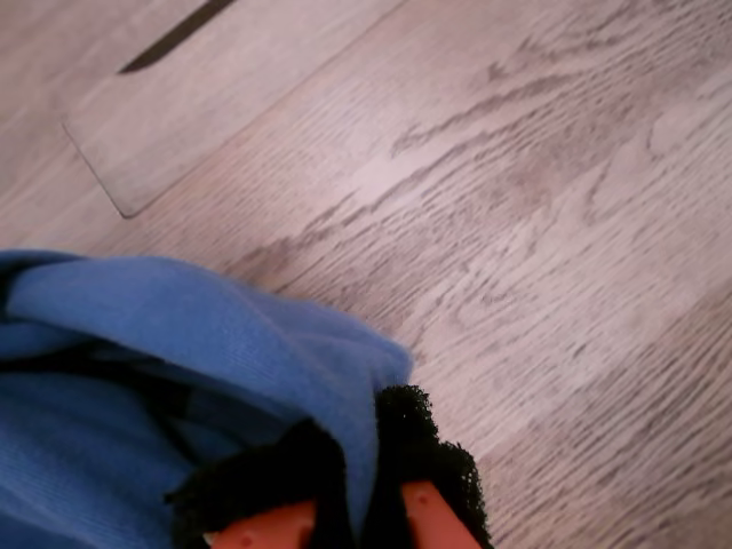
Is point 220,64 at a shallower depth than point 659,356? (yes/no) No
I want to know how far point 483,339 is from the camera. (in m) 0.179
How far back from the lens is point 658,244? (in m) 0.166
